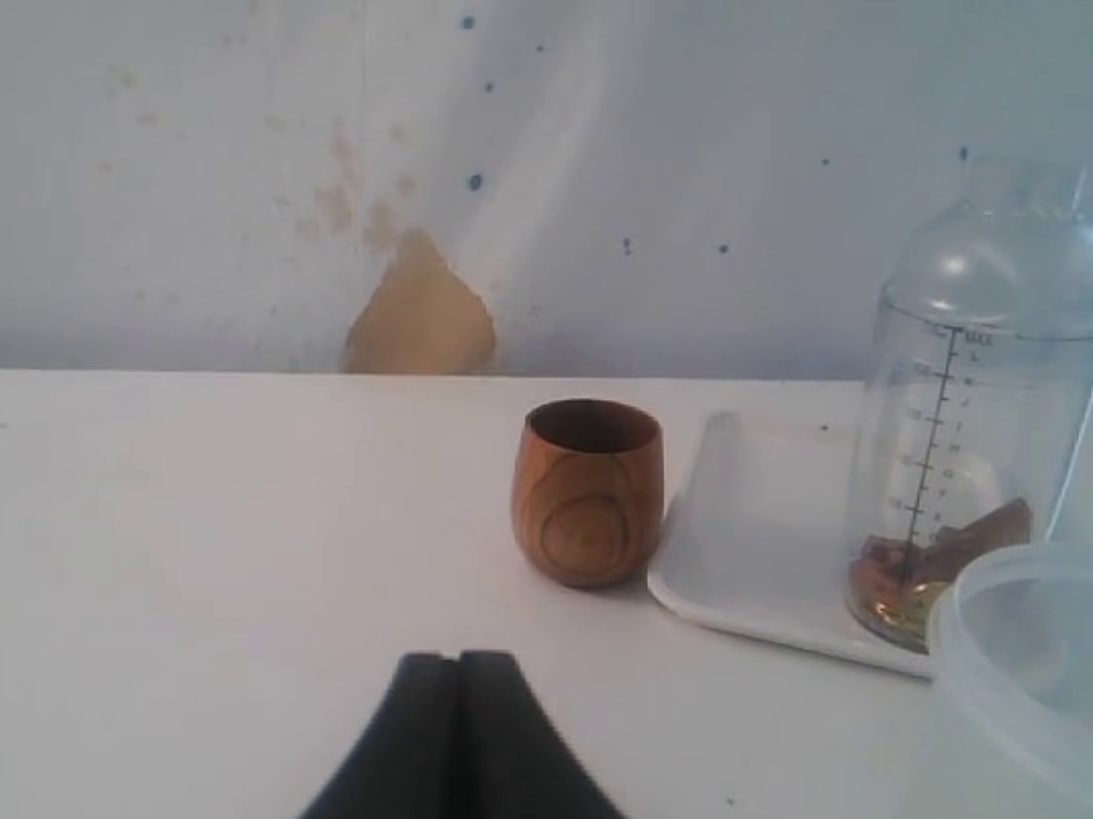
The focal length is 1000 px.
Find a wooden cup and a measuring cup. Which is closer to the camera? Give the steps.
Wooden cup: pixel (589, 491), depth ~ 39.9 cm
Measuring cup: pixel (971, 387), depth ~ 33.9 cm
Comparison: 33.9 < 39.9
Answer: measuring cup
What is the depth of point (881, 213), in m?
0.61
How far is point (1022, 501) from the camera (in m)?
0.35
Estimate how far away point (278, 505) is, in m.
0.48
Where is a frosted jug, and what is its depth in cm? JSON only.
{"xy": [1016, 607], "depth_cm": 24.0}
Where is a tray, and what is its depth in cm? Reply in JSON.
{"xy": [752, 538], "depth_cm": 46.1}
